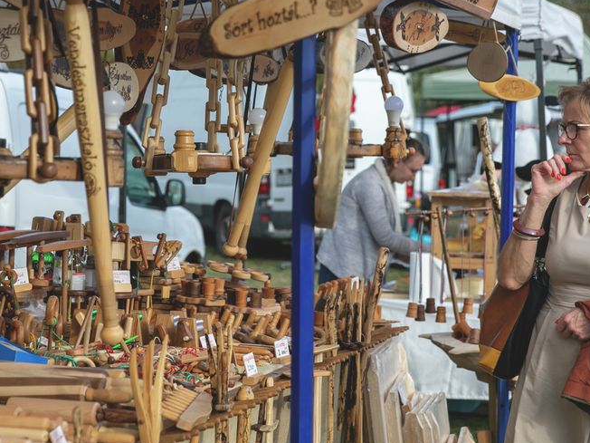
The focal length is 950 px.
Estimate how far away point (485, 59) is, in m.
3.822
